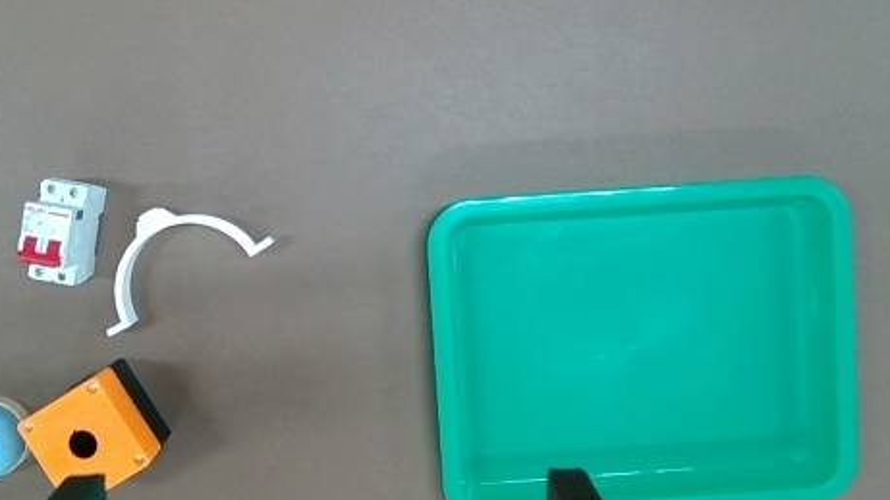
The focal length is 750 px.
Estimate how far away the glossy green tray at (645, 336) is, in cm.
59.5
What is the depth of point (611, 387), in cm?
61.6
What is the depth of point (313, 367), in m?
0.618
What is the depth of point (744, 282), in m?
0.609
